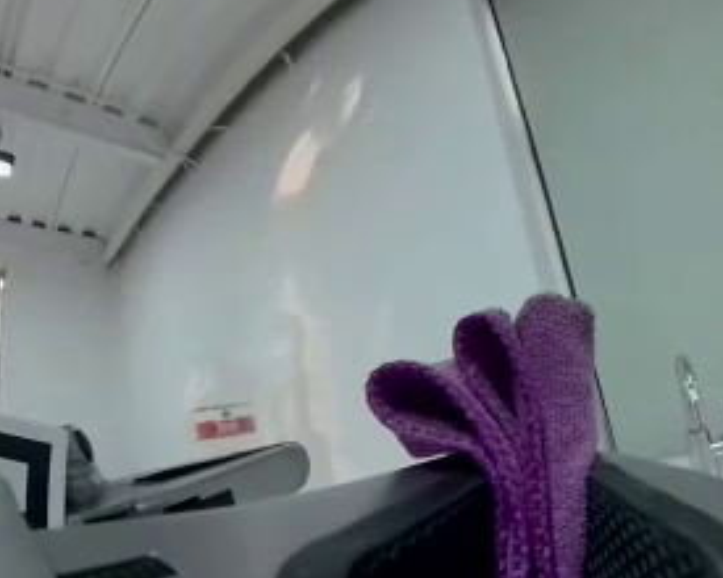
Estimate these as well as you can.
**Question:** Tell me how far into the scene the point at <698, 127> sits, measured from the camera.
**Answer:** Estimated at 28.2 inches.

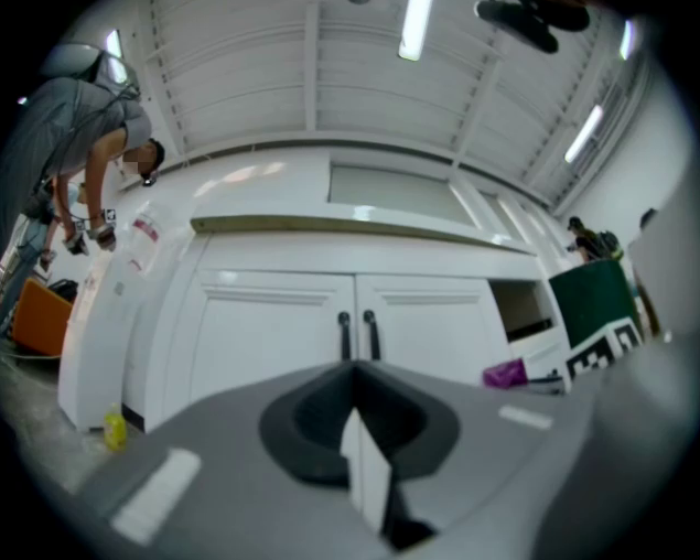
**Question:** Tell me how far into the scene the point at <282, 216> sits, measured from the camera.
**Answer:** Estimated at 10.9 inches.

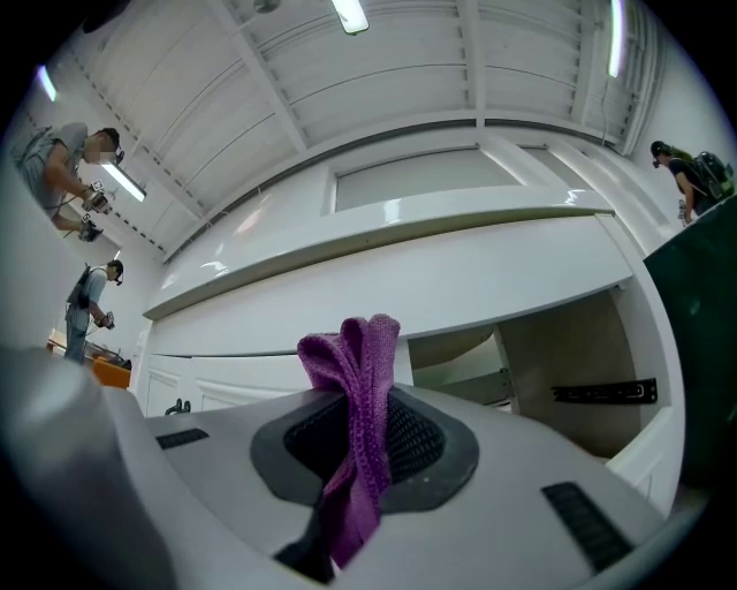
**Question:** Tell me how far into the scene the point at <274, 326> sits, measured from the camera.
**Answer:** Estimated at 6.2 inches.

